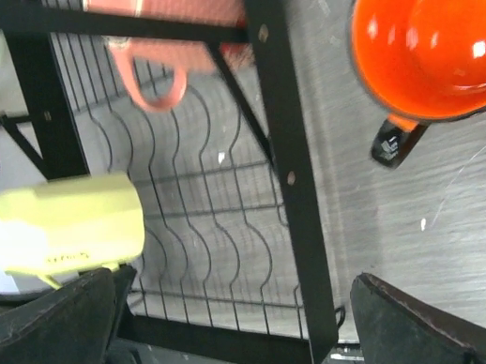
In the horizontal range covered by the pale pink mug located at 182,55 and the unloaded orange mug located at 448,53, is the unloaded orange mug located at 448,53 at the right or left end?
right
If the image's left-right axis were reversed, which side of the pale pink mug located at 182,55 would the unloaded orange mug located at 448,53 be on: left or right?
left
